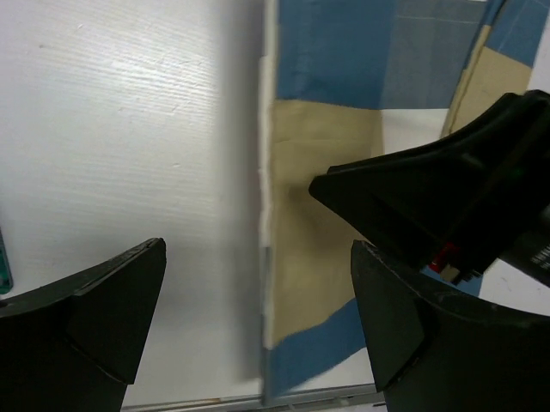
Along the camera's viewing axis, the blue-and-tan checked cloth placemat @ (x=318, y=154) is 27.7 centimetres out.
The front-to-back separation from the surface at (x=255, y=300) back to the surface at (x=504, y=269) is 12.7 centimetres.
From the surface at (x=504, y=269) to the blue-and-tan checked cloth placemat @ (x=318, y=154) it is 36.2 centimetres.
In terms of distance to the camera, between the surface at (x=149, y=305) and the surface at (x=485, y=38) the larger belongs to the surface at (x=485, y=38).
The range from the camera to the surface at (x=377, y=112) is 33.6 centimetres.
